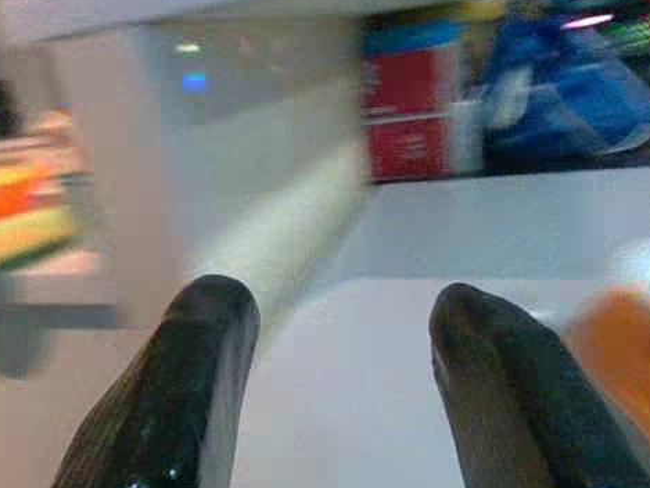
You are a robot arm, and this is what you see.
pixel <520, 395>-pixel <433, 336> closer to camera: pixel <520, 395>
pixel <545, 362> camera distance (cm): 7.1
range to pixel <385, 57> (cm): 88.4
pixel <209, 387> / pixel <136, 420> distance (cm): 0.9
